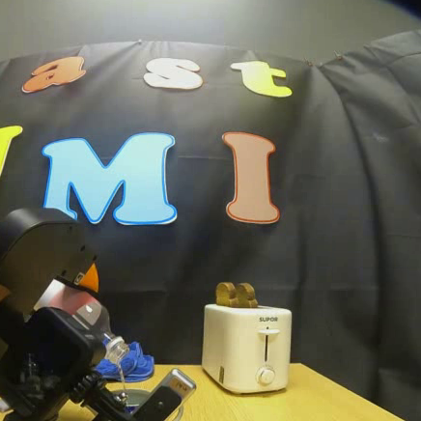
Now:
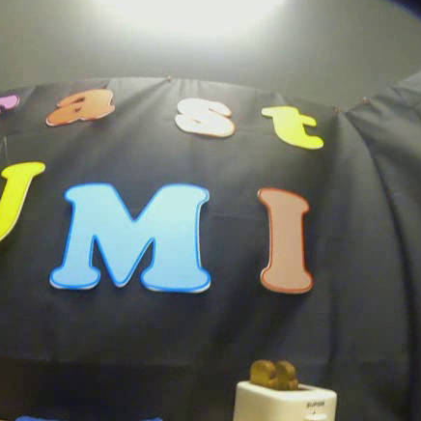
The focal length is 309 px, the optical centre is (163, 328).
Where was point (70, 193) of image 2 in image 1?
[46, 149]
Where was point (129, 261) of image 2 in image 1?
[102, 201]
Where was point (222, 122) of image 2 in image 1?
[190, 76]
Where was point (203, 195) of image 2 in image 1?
[169, 140]
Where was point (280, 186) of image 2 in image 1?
[246, 130]
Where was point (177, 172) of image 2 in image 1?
[145, 122]
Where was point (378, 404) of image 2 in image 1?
[347, 332]
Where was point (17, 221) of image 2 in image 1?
[0, 178]
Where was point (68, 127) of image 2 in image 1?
[42, 93]
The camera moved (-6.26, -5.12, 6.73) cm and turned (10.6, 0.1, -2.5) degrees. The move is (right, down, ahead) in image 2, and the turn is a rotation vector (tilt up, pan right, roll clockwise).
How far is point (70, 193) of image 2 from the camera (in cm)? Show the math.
Match in image 1: (46, 149)
Lens distortion: too large to triangulate
Depth ≈ 68.1 cm
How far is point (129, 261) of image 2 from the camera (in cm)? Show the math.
Match in image 1: (102, 201)
Lens distortion: too large to triangulate
Depth ≈ 67.0 cm
